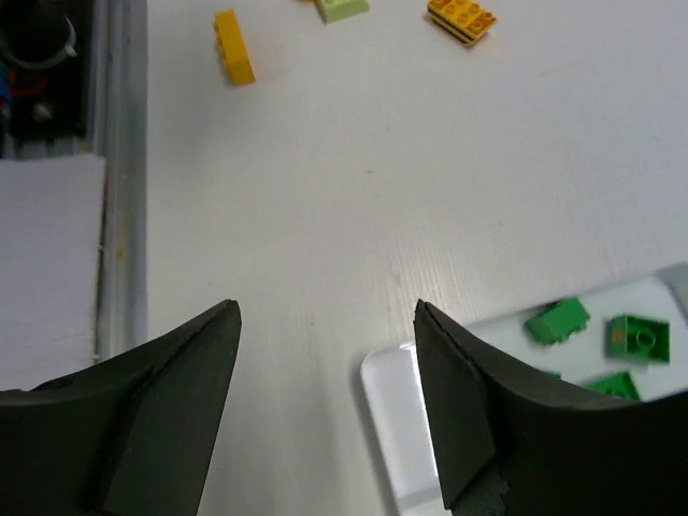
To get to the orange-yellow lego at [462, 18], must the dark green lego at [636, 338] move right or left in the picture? left
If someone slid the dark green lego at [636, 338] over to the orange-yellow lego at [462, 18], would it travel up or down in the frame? up
